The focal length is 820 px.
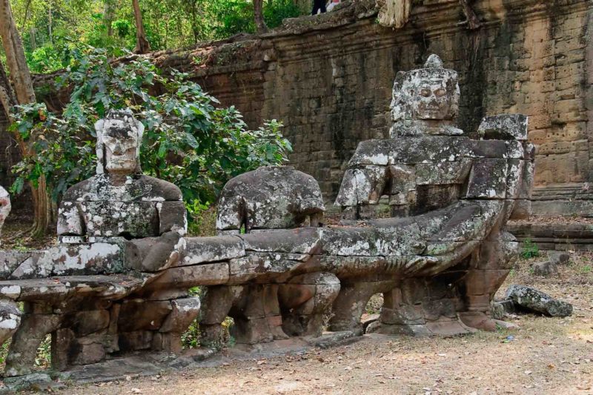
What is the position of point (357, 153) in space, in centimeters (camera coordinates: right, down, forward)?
(56, -40, 755)

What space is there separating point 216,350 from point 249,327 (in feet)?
1.26

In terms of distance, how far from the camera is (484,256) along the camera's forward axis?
7648 millimetres

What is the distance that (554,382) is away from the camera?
5672 millimetres

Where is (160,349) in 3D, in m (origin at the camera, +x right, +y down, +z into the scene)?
(-1.00, 1.12, 6.01)

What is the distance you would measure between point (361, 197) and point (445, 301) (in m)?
1.30

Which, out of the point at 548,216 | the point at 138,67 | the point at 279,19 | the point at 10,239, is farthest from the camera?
the point at 279,19

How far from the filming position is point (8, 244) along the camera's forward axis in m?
17.3

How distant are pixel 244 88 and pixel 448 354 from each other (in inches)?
620

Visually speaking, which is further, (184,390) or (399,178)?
(399,178)

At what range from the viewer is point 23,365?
5.28 metres

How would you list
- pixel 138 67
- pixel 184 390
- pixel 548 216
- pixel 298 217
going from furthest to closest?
pixel 548 216, pixel 138 67, pixel 298 217, pixel 184 390

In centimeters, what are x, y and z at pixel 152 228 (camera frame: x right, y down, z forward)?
(-109, 23, 616)

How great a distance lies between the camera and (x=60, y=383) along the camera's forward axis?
529 cm

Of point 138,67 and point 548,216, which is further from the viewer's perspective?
point 548,216

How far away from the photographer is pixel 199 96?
9367 mm

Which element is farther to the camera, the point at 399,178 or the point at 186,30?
the point at 186,30

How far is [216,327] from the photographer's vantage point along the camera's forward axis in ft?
20.7

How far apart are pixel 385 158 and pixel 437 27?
1052 cm

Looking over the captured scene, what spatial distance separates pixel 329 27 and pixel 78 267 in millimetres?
14240

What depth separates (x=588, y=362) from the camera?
20.5ft

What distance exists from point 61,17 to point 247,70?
52.1 feet

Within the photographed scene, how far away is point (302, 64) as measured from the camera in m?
20.3
